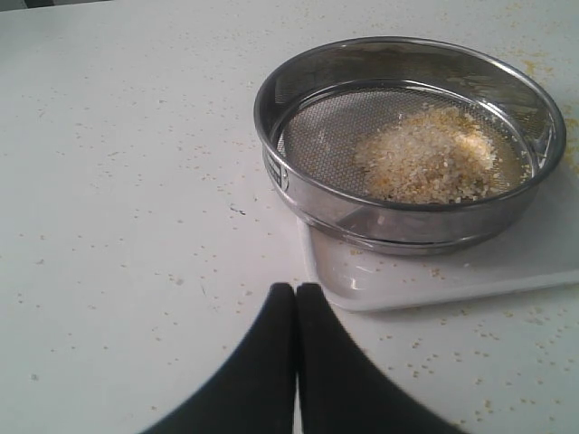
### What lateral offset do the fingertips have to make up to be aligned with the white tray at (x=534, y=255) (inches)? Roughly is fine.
right 6 inches

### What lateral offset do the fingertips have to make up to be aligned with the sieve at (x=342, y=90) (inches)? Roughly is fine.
right 2 inches

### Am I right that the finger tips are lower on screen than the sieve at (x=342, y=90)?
yes

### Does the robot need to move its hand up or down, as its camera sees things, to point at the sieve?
up

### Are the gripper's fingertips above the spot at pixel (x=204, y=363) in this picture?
yes

